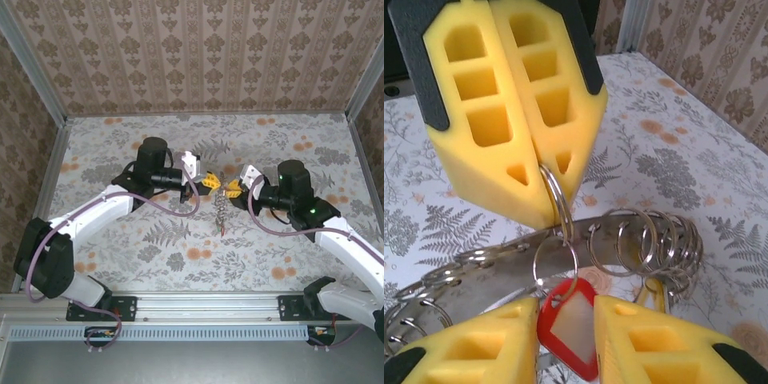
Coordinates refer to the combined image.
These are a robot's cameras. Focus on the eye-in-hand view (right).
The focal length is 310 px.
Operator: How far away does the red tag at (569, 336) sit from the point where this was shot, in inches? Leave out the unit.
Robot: 3.7
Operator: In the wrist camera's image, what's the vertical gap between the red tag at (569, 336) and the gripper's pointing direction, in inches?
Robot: 0.3 down
